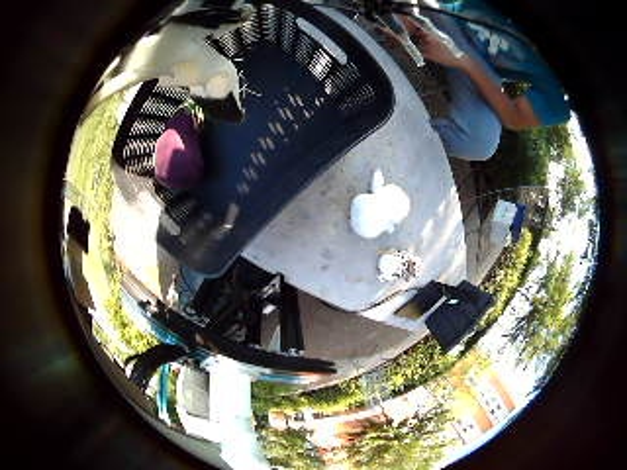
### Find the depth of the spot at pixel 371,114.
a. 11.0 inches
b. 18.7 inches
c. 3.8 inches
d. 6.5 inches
d

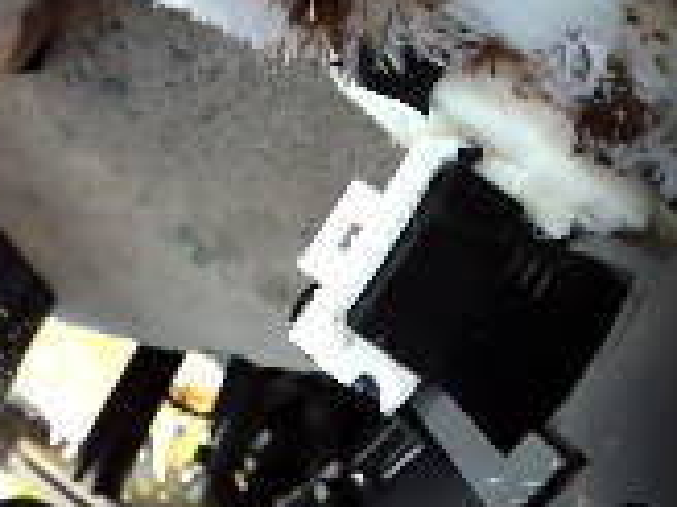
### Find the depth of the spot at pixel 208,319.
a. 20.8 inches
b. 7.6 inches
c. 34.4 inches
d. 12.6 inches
b

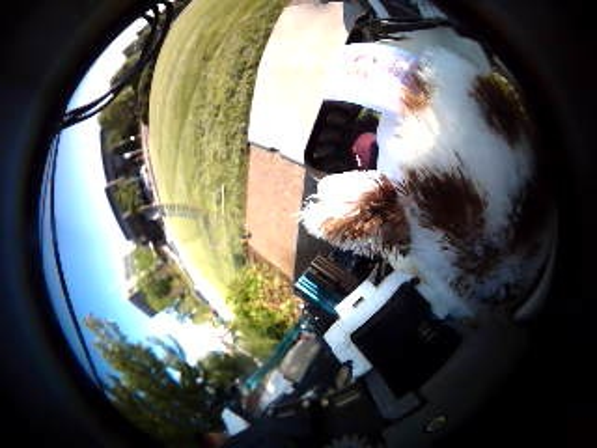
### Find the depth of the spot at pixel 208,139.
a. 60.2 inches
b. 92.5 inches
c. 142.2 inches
a

